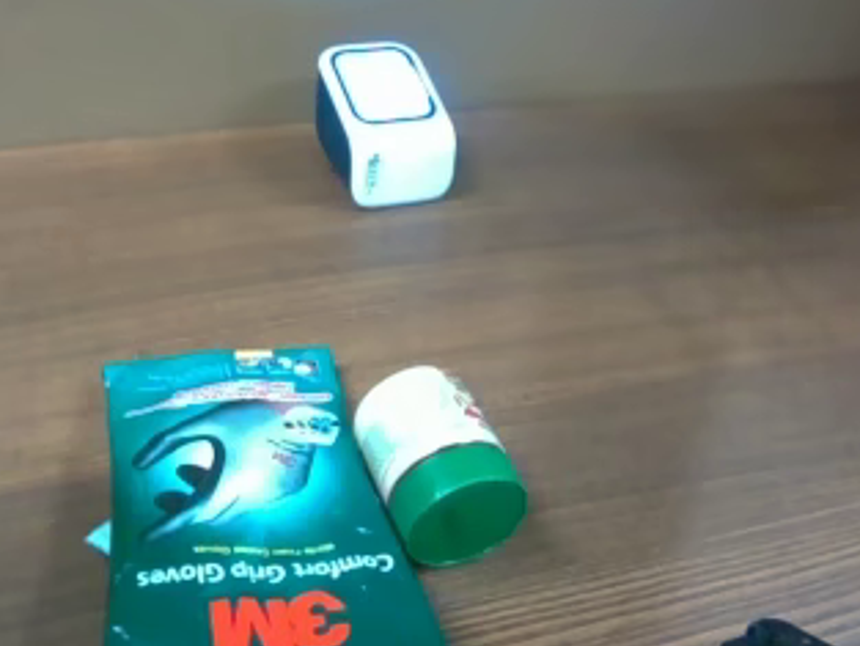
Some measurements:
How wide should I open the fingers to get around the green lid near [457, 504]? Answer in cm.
6.0
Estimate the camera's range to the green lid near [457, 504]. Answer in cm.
42.1
